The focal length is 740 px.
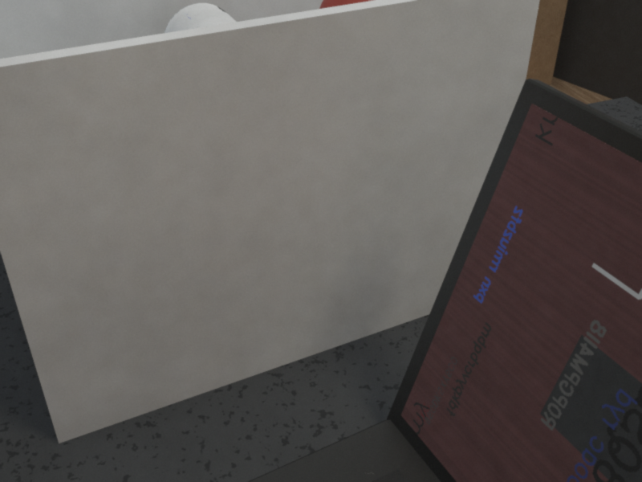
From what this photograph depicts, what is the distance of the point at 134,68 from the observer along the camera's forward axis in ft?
1.058

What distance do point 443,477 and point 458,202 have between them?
0.555ft

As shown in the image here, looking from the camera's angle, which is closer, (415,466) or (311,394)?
(415,466)

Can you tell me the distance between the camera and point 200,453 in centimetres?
41.2

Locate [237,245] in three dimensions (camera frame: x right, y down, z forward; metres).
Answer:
(-0.046, 0.002, 0.400)

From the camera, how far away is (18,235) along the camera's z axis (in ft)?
1.112

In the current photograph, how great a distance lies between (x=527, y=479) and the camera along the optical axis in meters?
0.335

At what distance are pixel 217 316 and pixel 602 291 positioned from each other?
0.697 ft

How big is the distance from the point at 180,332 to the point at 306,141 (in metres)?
0.129

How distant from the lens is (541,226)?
1.071ft

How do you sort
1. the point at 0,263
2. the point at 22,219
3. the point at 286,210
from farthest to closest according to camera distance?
the point at 0,263 > the point at 286,210 > the point at 22,219

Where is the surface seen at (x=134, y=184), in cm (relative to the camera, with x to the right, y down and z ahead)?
(-8.9, -2.7, 35.2)

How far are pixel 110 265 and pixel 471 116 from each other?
219mm

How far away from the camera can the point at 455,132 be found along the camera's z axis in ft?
1.412

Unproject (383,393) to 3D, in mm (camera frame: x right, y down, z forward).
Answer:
(38, 93, 449)

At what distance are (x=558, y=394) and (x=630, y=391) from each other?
0.035 meters

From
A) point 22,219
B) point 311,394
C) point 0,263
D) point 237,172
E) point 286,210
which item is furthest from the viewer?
point 0,263

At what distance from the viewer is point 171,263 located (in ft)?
1.269

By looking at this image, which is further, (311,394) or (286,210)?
(311,394)

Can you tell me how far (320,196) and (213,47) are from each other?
10.9 cm

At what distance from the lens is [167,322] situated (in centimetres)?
40.6

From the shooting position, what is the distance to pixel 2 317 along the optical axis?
19.83 inches

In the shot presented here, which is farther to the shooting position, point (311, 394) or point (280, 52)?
point (311, 394)
